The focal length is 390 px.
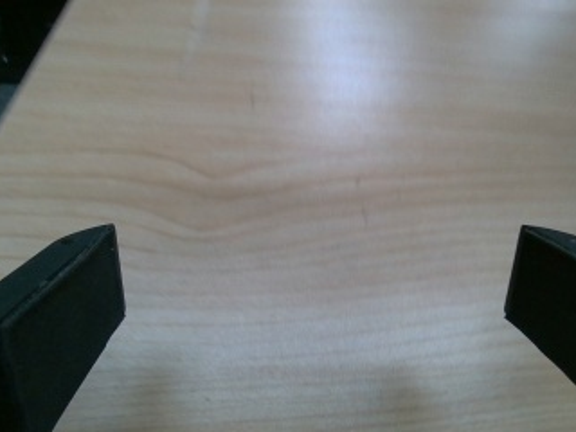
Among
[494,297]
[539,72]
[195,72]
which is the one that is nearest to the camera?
[494,297]

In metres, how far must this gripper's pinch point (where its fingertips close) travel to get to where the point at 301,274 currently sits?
0.024

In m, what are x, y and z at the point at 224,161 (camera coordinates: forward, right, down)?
(0.160, -0.026, -0.022)

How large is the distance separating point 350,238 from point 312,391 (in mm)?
55

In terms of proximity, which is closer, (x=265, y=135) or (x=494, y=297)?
(x=494, y=297)

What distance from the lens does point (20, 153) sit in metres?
0.152

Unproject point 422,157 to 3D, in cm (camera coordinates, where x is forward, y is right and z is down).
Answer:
(17.2, 5.9, -2.6)

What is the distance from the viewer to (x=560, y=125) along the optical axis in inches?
7.66

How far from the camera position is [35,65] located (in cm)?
18.4

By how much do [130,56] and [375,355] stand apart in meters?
0.179

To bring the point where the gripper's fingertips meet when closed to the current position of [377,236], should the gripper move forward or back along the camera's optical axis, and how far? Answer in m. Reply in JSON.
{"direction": "forward", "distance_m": 0.032}

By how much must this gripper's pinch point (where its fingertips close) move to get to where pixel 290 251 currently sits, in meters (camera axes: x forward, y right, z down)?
(0.025, -0.006, 0.005)

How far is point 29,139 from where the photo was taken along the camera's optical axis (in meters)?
0.157

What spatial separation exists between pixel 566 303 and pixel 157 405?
10.0 centimetres

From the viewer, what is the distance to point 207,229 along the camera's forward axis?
0.140 metres

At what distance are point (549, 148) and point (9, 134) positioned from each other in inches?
9.37

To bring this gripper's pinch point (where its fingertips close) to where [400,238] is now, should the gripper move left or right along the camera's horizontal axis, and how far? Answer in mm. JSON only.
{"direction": "right", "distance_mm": 35}

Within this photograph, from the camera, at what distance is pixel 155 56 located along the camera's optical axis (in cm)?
19.7

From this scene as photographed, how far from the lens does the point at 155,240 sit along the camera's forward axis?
0.136 meters

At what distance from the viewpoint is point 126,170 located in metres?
0.152

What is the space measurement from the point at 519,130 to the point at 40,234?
210 millimetres

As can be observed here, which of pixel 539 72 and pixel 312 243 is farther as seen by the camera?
pixel 539 72

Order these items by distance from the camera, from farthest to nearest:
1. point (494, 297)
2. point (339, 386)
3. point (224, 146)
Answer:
point (224, 146) → point (494, 297) → point (339, 386)

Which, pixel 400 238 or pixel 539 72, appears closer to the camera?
pixel 400 238

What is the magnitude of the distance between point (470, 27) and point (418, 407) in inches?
8.96

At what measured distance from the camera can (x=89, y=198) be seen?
5.61 inches

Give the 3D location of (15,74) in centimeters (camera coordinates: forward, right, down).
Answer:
(93.7, -67.0, -34.7)
